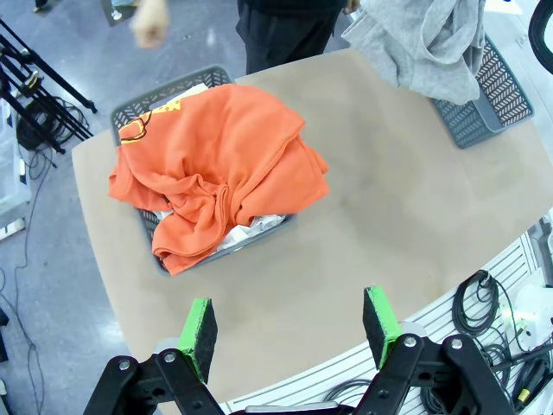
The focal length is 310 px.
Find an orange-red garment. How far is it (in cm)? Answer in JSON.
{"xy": [219, 156], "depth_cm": 43.7}
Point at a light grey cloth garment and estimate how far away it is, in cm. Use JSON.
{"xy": [423, 45], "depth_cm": 31.5}
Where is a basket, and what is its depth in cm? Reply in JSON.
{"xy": [504, 105], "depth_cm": 63.8}
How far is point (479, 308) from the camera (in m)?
0.709
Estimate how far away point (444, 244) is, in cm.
59.1
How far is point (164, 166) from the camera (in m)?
0.433
